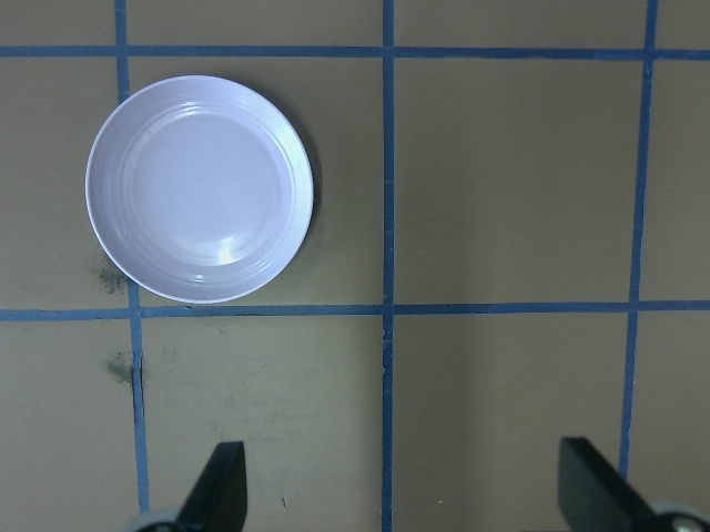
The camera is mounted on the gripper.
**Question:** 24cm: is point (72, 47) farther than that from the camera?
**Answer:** Yes

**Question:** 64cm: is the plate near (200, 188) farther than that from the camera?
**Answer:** No

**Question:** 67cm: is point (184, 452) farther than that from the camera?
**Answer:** No

